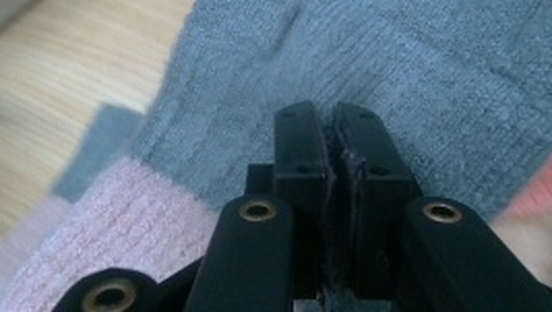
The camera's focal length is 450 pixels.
Q: Roughly how much farther back than the spot at pixel (x=416, y=197) is the pink cuff at (x=135, y=228)? Measure in centimeters.
A: 3.5
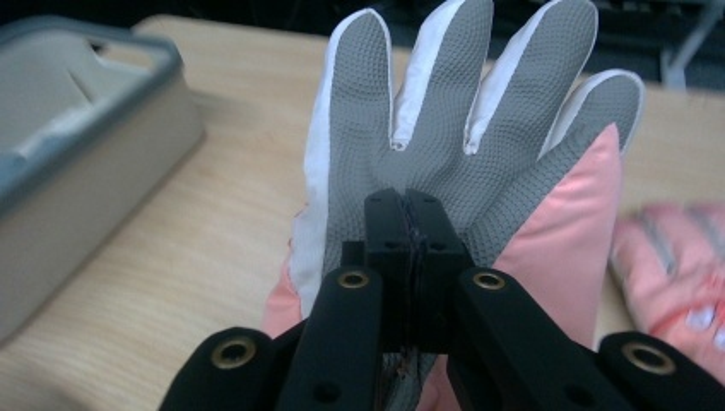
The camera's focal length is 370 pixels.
Q: Roughly how much farther back than the grey-palmed pink cloth glove at (x=462, y=129) is the spot at pixel (x=269, y=41)? Measure in centimeters.
A: 34.2
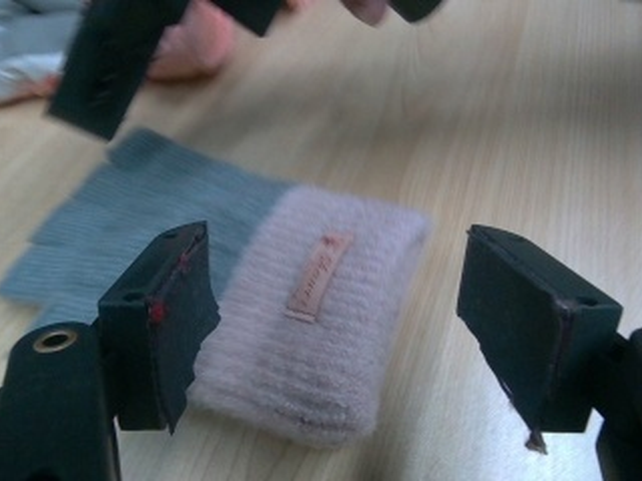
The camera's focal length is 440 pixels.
Q: Roughly how much farther back than the knit glove at (x=313, y=309) is the spot at pixel (x=550, y=189)? Measure in centimeters.
A: 4.7
